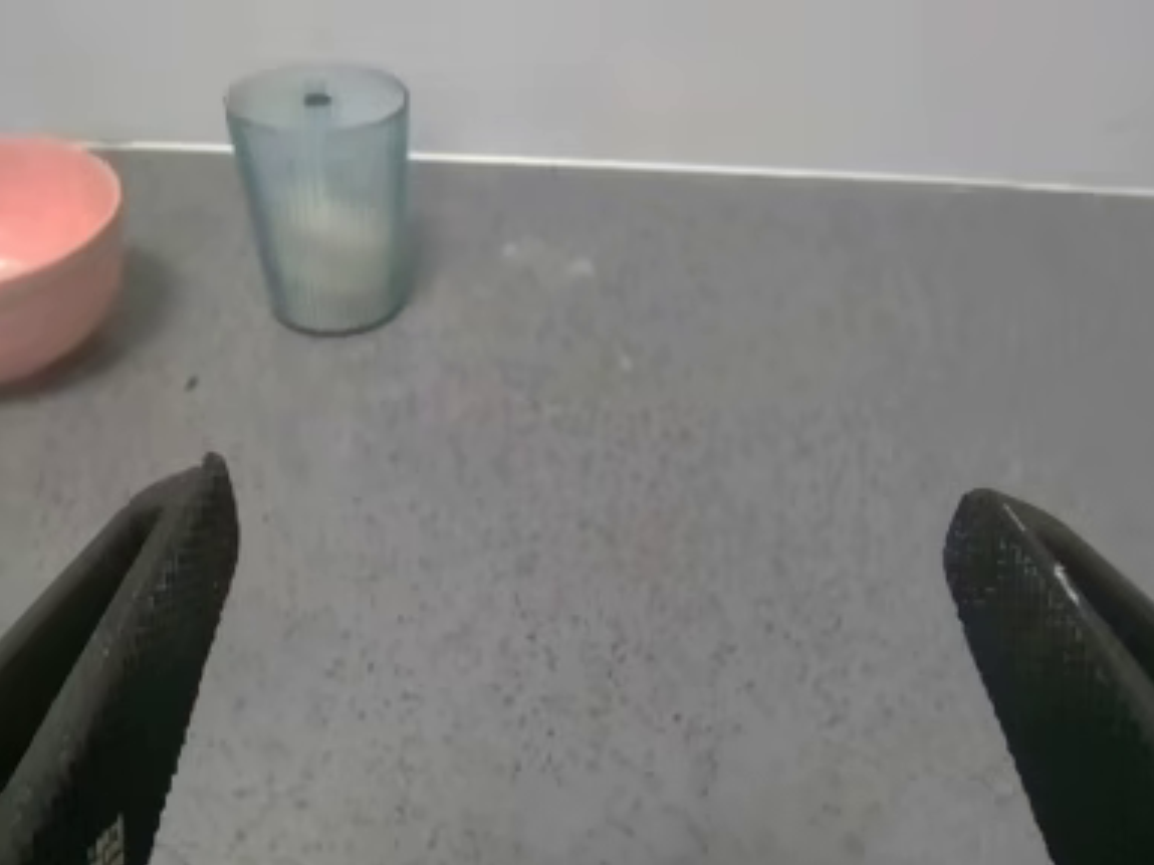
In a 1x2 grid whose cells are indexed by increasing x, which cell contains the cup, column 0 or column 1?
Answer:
Column 0.
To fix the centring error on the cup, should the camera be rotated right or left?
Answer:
Left.
